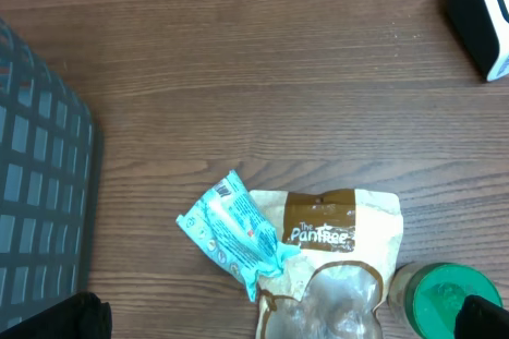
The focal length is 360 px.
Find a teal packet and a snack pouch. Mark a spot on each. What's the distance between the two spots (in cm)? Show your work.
Teal packet: pixel (225, 225), depth ≈ 33.5 cm
Snack pouch: pixel (319, 336), depth ≈ 31.3 cm
Offset across the image ≈ 13.0 cm
Depth offset = 33.5 − 31.3 = 2.2 cm
Distance = √(offset across the image² + depth offset²) = √(13.0² + 2.2²) = 13.2 cm
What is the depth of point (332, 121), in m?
0.385
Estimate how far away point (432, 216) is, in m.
0.356
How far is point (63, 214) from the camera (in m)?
0.309
